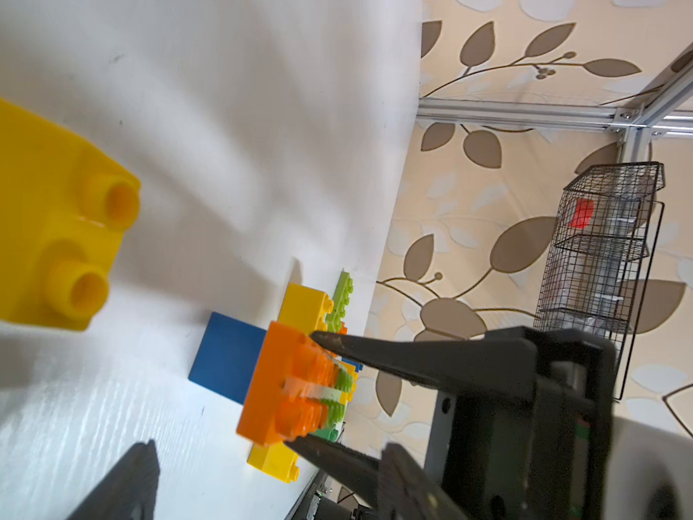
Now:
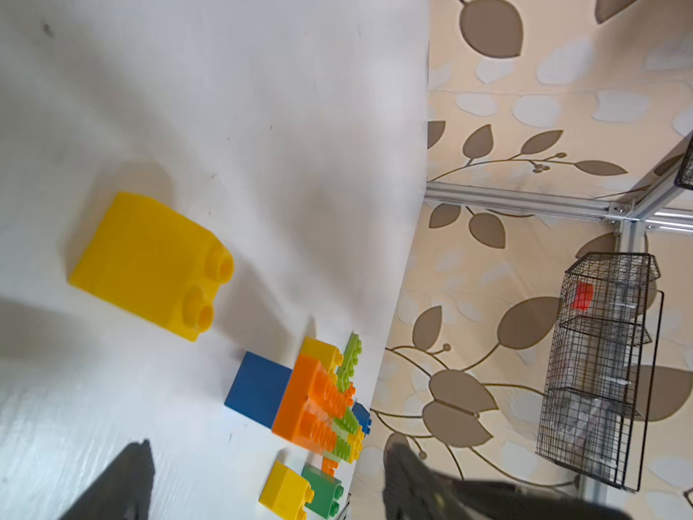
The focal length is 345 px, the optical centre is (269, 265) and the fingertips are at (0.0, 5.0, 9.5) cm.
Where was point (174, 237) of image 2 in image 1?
[3, 147]
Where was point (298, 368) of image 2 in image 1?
[272, 335]
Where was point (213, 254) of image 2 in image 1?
[86, 177]
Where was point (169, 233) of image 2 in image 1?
out of view
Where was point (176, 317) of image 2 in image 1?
[29, 299]
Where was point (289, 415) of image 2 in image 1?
[263, 393]
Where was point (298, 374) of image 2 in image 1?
[272, 345]
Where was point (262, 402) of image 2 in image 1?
[231, 375]
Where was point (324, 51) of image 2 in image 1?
out of view
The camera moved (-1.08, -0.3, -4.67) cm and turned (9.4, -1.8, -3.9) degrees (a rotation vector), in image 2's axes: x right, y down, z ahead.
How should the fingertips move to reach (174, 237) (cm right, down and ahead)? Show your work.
Same point in image 1: (3, 147)
Lens distortion: small
Corrected for the turn = (3, 147) rotated by (-9.4, 1.8, 3.9) degrees = (37, 193)
Parallax in x = 37 - 174 = -137 px
Pixels from centre = 37 - 269 = -232 px
Depth = (focal length × move right - pixels from centre × move ahead) / parallax = (345 × (-1.08) - (-232) × (-4.67)) / (-137) = (-372.6 - 1083.44) / (-137) = -1456.04 / (-137) = 10.6 cm
Right of the camera = (x - centre x) × depth / focal length = (174 - 269) × 10.6 / 345 = -2.9 cm
Down from the camera = (y - centre y) × depth / focal length = (237 - 265) × 10.6 / 345 = -0.9 cm
From the fingertips = (right, down, depth) - fingertips = (-2.9, -0.9, 10.6) - (0.0, 5.0, 9.5) = (-2.9, -5.9, 1.1) cm
Would closing now pinch that exact spot? no
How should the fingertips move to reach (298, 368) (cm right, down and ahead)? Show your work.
Same point in image 1: (272, 335)
Lens distortion: small, but non-square pixels can throw off triangulation
Estimated depth ≈ 16.0 cm
Right of the camera ≈ 1.4 cm
Down from the camera ≈ 4.4 cm
From the fingertips = (right, down, depth) - fingertips = (1.4, 4.4, 16.0) - (0.0, 5.0, 9.5) = (1.4, -0.6, 6.5) cm
Would closing now pinch that exact spot? no
